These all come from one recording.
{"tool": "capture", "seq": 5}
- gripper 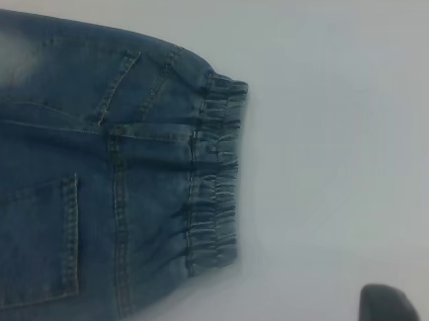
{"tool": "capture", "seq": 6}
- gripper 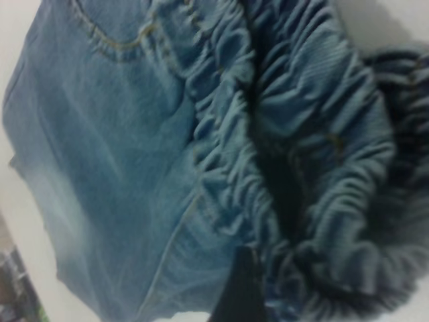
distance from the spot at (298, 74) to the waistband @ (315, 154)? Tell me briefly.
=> 2.7 cm
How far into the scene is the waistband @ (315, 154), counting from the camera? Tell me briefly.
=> I'd say 13.4 cm.
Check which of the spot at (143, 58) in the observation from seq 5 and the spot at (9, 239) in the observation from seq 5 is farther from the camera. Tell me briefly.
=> That's the spot at (143, 58) in the observation from seq 5.
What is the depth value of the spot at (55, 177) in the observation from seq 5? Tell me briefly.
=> Depth: 54.7 cm.
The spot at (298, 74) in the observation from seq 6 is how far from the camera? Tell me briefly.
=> Around 13.4 cm.
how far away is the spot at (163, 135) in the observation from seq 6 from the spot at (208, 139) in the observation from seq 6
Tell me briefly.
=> Best guess: 5.0 cm.
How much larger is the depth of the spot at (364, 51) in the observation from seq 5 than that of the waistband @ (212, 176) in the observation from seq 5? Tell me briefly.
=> Depth difference is 10.5 cm.
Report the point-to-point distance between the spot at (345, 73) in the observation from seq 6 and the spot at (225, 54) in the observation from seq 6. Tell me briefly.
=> It comes to 5.2 cm.
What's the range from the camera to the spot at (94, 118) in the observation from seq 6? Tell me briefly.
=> Close to 27.2 cm.
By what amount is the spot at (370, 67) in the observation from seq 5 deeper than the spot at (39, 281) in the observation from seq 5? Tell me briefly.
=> My estimate is 14.3 cm.
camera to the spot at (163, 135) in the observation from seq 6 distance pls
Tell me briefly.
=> It's 20.8 cm away.
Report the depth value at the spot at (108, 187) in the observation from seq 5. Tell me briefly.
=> About 53.3 cm.
